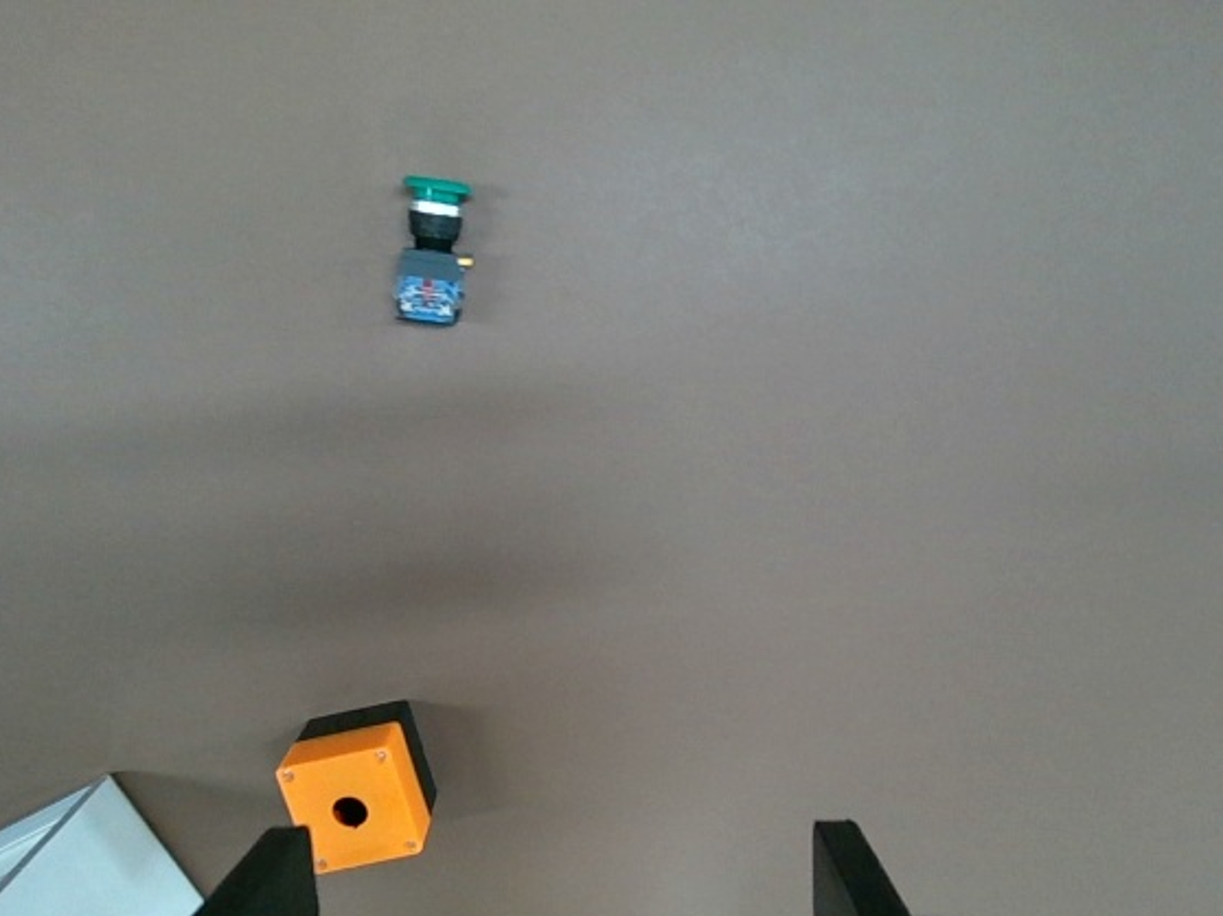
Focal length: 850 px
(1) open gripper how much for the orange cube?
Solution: 8.9 centimetres
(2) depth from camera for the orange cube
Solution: 51.7 centimetres
